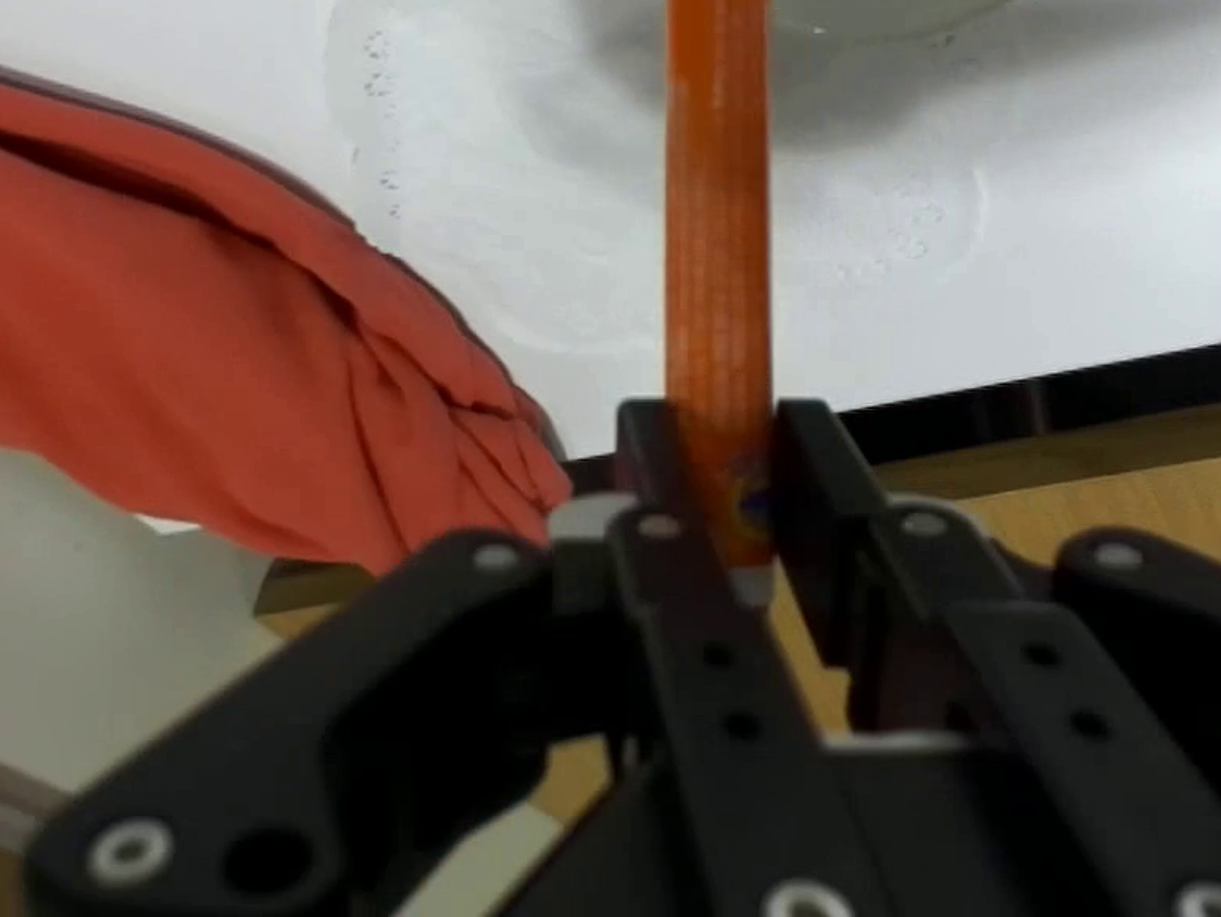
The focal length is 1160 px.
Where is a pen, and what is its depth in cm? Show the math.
Pixel: (716, 177)
Edges: (664, 252), (770, 252)
Size in the image = 770 - 664 = 106 px
Real size ≈ 1.6 cm
Distance = focal length · real size / size in the image = 1160 · 1.6 / 106 = 17.5 cm
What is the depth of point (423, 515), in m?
0.523
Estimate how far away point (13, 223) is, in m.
0.425
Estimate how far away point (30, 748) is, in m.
0.661
